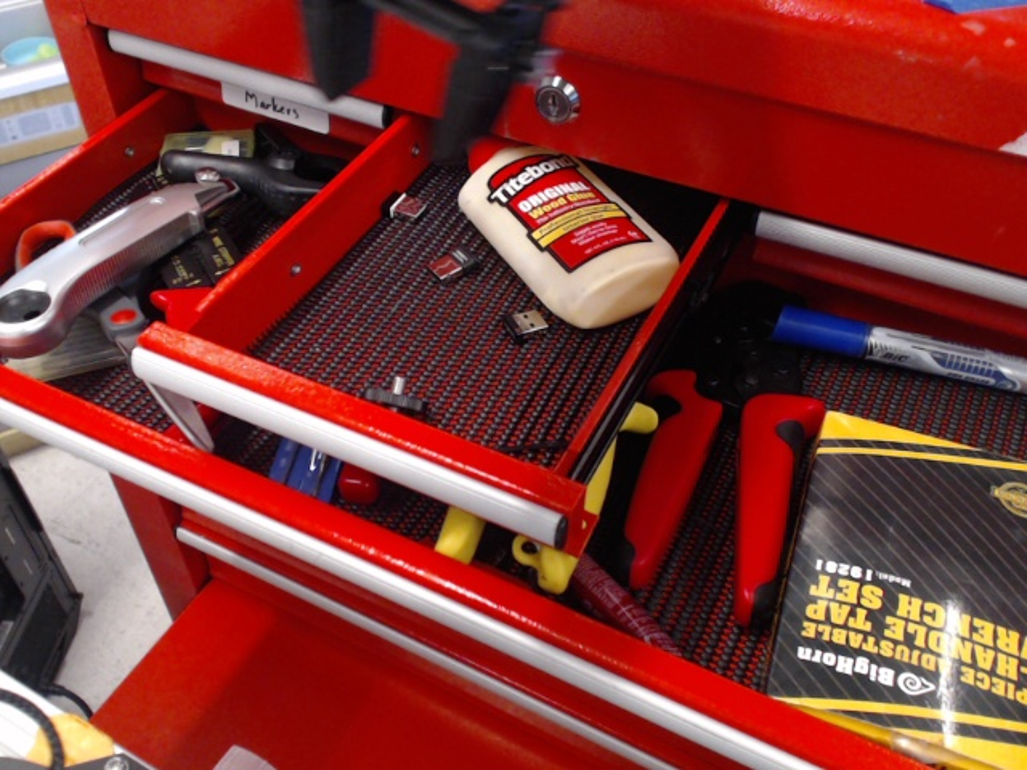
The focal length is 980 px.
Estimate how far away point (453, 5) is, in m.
0.308
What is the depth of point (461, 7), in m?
0.308
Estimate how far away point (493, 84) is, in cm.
30.4
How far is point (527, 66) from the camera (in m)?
0.299
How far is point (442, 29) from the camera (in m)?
0.308
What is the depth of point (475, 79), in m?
0.300
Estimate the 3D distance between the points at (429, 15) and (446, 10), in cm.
0.6
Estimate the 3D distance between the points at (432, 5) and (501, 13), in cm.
2.5
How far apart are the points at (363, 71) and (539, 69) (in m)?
0.086
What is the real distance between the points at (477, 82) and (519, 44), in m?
0.017
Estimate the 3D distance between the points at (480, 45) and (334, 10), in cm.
6.0
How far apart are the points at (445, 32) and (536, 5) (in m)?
0.037
